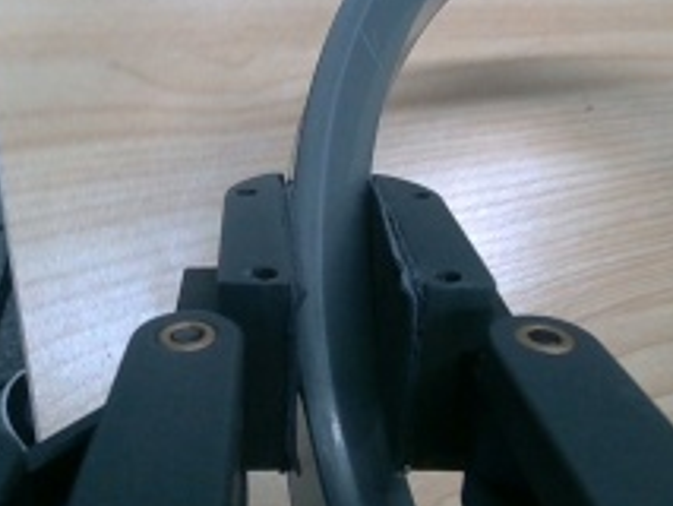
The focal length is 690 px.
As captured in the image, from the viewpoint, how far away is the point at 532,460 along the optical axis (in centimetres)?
6.7

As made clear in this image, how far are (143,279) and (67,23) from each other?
7.6 cm

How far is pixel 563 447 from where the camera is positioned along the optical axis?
0.062 meters

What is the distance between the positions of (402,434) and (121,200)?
0.109 meters

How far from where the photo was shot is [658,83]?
0.248 metres

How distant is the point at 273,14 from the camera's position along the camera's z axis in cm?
20.5

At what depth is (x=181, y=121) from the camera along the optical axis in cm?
18.2

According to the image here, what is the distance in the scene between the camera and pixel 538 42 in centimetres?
23.6

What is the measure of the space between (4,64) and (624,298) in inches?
7.29

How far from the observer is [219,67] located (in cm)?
19.2

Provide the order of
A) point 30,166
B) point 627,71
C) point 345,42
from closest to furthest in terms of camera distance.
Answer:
point 345,42 → point 30,166 → point 627,71

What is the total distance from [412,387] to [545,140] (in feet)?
0.514

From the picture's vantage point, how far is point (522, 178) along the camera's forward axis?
0.213 metres

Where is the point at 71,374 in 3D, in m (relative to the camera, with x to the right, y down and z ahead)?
(-0.060, 0.027, 0.150)

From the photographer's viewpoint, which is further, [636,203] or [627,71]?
[627,71]

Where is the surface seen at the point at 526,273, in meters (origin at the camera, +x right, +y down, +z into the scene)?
(0.054, 0.006, 0.200)

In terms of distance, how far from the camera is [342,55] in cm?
11.2

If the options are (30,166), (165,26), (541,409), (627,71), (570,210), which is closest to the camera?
(541,409)

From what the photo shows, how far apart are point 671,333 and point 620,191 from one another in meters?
0.047

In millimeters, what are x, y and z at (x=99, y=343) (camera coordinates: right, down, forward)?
(-55, 21, 155)

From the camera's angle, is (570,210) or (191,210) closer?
(191,210)

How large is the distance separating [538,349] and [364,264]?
0.032m

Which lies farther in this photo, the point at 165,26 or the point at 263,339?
the point at 165,26
